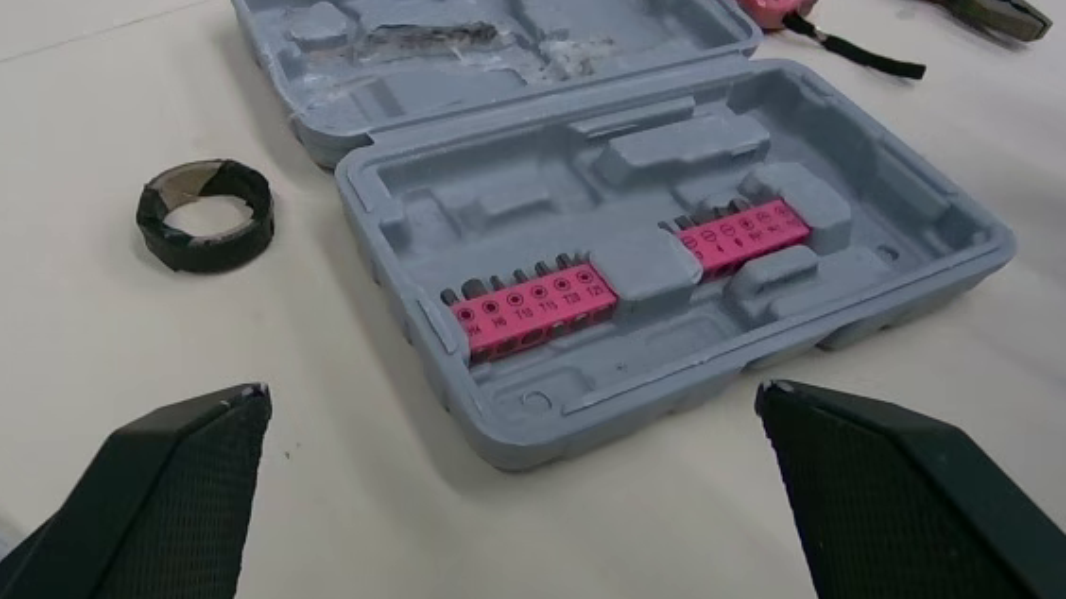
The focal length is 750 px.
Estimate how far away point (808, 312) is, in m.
0.220
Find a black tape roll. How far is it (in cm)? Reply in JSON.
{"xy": [193, 182], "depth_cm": 25.3}
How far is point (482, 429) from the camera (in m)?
0.183
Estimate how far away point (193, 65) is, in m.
0.309
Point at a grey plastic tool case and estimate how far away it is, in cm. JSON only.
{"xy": [530, 97], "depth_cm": 26.8}
